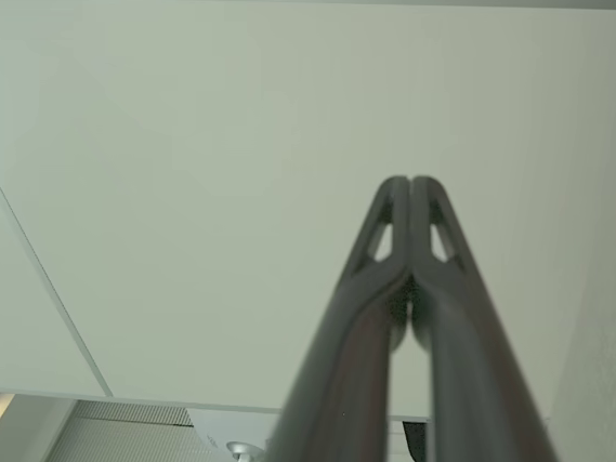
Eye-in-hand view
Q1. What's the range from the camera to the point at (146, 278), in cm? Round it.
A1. That's 111 centimeters.

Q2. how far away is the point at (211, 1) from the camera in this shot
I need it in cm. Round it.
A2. The point at (211, 1) sits about 70 centimeters away.

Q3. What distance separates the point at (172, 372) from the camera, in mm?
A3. 1324 millimeters, roughly.

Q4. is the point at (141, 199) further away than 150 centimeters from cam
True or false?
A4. false

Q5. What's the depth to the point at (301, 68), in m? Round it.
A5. I'd estimate 0.73 meters.

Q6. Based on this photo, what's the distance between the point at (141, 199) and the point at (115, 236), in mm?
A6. Best guess: 115 millimeters.

